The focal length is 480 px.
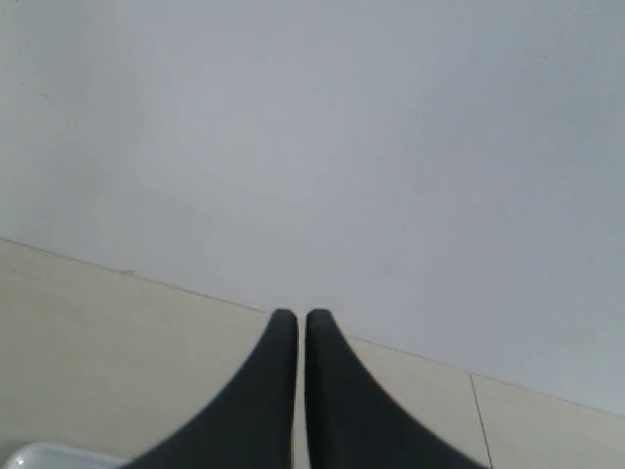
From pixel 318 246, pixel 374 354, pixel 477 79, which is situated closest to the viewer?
pixel 477 79

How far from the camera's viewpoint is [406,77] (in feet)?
1.674

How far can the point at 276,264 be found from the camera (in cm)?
71.0

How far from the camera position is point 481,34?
46.7 centimetres

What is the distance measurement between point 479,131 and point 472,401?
450 millimetres

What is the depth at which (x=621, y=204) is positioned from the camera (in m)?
0.571

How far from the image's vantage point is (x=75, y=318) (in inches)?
26.77

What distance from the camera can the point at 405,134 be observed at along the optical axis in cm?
55.2

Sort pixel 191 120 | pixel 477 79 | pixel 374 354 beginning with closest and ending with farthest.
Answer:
pixel 477 79 < pixel 191 120 < pixel 374 354

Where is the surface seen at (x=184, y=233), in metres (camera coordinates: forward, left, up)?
(0.691, 0.182, -0.027)

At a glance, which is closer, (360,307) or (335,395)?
(335,395)

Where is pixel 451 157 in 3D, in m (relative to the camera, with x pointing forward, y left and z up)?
(0.563, -0.164, 0.066)

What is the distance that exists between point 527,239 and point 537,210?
0.049 metres

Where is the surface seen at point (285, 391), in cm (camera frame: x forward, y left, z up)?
(8.0, 0.4, -2.9)

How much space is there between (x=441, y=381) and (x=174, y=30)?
638mm

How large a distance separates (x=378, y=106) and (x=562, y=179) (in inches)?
9.12

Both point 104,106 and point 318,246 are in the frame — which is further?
point 318,246

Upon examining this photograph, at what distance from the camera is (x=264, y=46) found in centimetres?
51.1

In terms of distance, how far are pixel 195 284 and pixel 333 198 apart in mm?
281

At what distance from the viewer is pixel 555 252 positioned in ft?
2.069

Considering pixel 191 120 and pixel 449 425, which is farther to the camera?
pixel 449 425

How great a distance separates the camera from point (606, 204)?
0.576 metres

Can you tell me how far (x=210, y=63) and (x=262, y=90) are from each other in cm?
6.2
